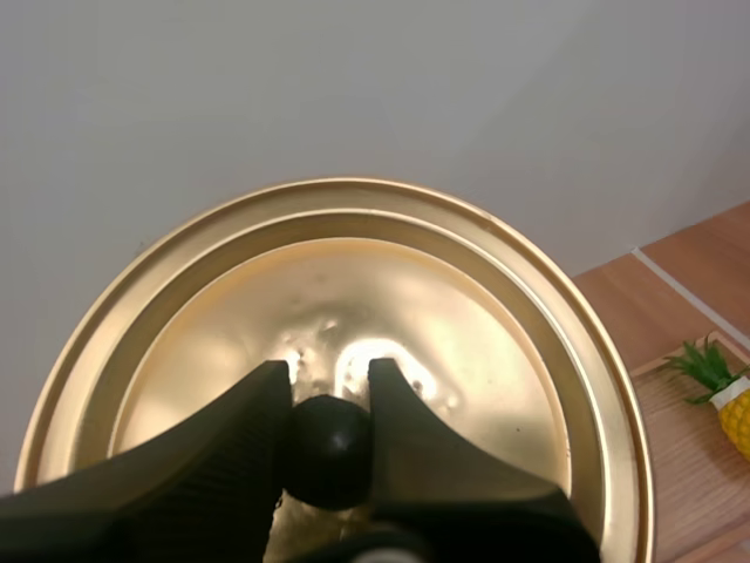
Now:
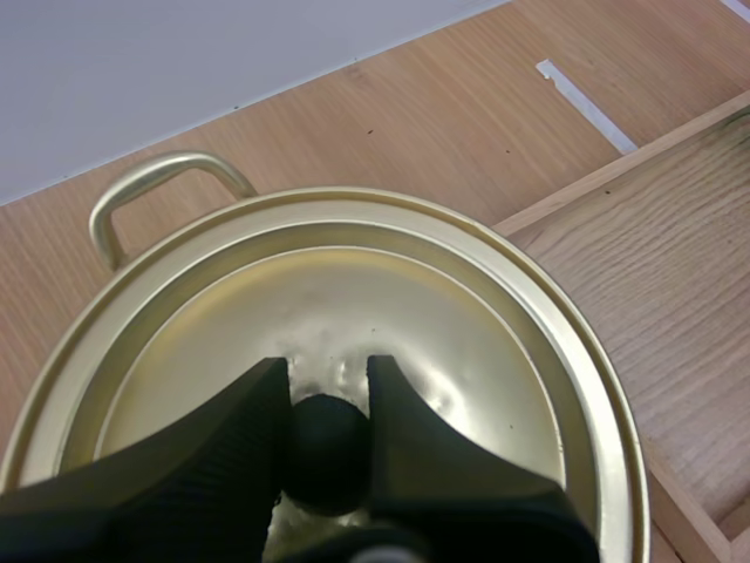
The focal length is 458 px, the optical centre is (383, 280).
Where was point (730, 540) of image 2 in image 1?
out of view
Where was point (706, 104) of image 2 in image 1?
[656, 354]
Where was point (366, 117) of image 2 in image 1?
hidden
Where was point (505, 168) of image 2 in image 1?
hidden
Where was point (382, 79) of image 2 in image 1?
hidden
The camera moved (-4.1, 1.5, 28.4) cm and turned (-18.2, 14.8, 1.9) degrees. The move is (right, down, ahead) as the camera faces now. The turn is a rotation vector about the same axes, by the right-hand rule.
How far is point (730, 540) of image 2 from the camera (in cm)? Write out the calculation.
In image 1: out of view, so can't triangulate
Depth by eye: about 17.0 cm
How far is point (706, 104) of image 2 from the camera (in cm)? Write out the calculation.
In image 1: (656, 354)
Lens distortion: small
With the camera's turn undone = (656, 354) rotated by (18.2, -14.8, -1.9) degrees = (514, 200)
Shift in x = 514 - 706 = -192 px
Pixels from centre = 514 - 383 = 131 px
Depth = (focal length * move right - pixels from centre * move ahead) / shift = (458 * (-4.1) - 131 * 28.4) / (-192) = (-1877.8 - 3720.4) / (-192) = -5598.2 / (-192) = 29.2 cm
